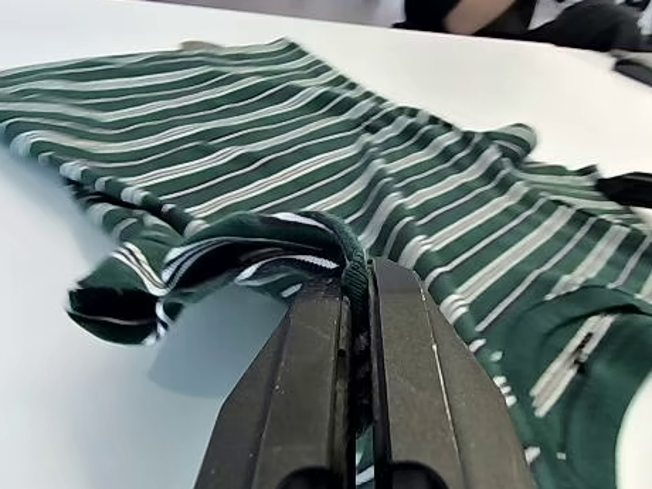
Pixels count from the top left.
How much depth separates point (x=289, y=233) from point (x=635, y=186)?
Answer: Approximately 243 mm.
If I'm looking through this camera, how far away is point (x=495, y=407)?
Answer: Approximately 58 mm.
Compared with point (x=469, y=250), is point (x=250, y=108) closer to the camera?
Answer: Nope.
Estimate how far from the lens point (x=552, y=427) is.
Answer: Approximately 182 mm.
